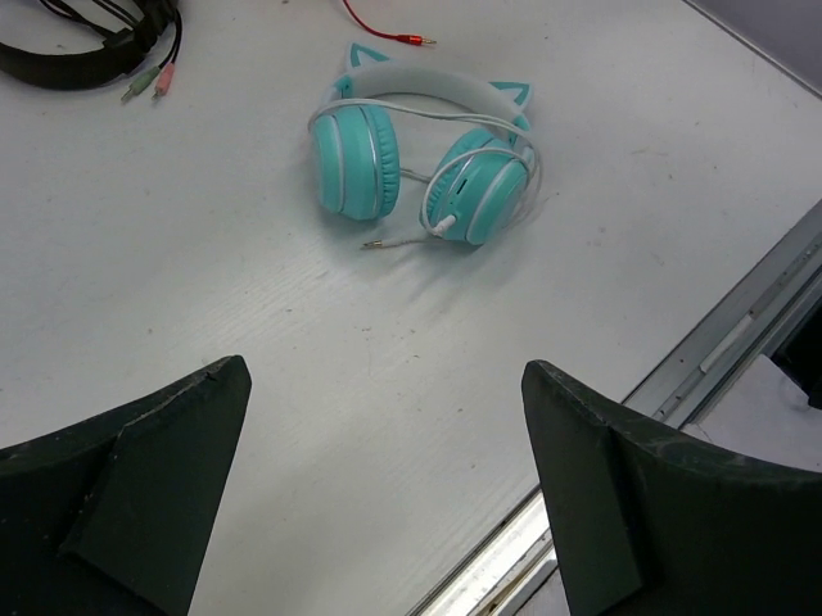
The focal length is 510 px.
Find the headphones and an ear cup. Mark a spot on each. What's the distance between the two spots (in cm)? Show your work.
Headphones: pixel (475, 193), depth ≈ 33.6 cm
Ear cup: pixel (355, 140), depth ≈ 33.6 cm
Offset in the image plane ≈ 8.8 cm
Depth offset = 33.6 - 33.6 = 0.0 cm
Straight-line distance = sqrt(offset in the image plane^2 + depth offset^2) = sqrt(8.8^2 + 0.0^2) = 8.8 cm
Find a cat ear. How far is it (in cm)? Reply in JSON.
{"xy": [357, 57], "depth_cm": 44.7}
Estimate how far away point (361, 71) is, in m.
0.444
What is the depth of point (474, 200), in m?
0.338
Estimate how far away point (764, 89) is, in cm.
52.5
